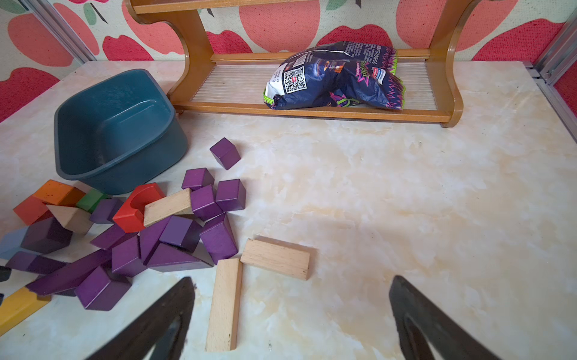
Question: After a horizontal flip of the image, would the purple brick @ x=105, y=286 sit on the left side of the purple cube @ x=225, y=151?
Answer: No

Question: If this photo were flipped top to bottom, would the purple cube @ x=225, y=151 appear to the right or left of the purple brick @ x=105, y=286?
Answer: Right

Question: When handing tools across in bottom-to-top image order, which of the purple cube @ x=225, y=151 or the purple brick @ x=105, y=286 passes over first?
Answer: The purple brick

